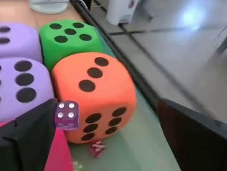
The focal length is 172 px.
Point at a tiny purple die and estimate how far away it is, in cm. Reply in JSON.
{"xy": [67, 114], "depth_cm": 9.9}
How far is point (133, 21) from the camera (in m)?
2.39
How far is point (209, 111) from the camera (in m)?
1.36
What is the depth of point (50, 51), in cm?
20.5
